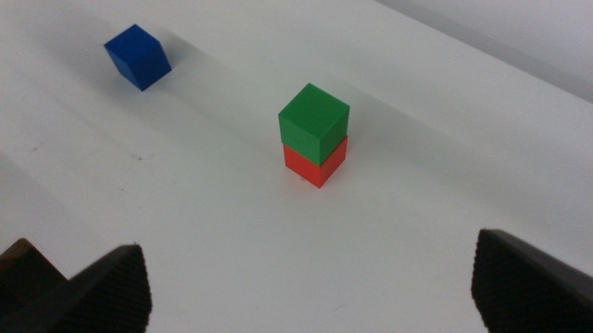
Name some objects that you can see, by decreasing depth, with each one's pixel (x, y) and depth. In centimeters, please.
blue cube: [135, 54], 50.2 cm
red cube: [317, 175], 44.4 cm
dark brown block: [26, 276], 42.1 cm
green cube: [314, 122], 39.6 cm

